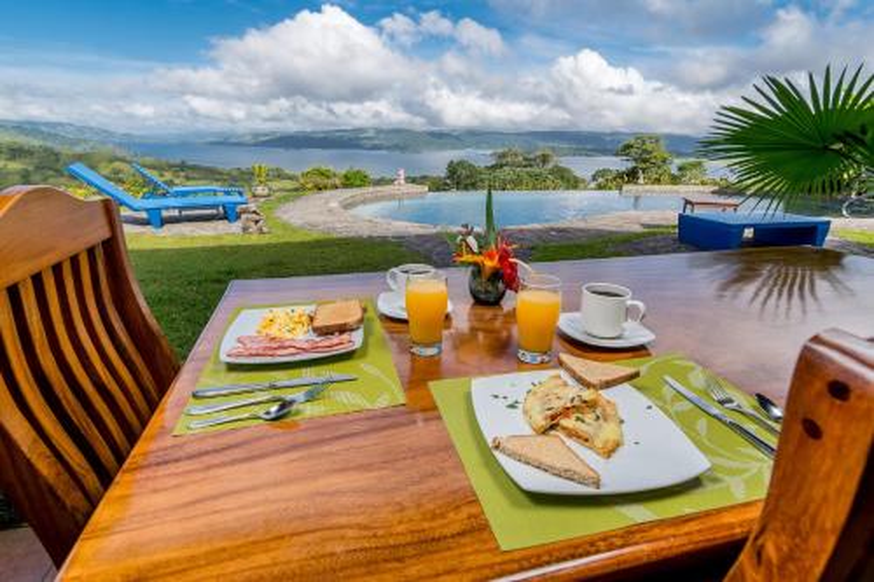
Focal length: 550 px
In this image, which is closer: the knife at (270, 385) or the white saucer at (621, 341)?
knife
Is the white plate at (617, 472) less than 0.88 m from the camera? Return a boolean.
true
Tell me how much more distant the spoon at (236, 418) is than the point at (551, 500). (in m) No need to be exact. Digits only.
0.14
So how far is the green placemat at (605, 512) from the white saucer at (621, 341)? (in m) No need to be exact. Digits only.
0.42
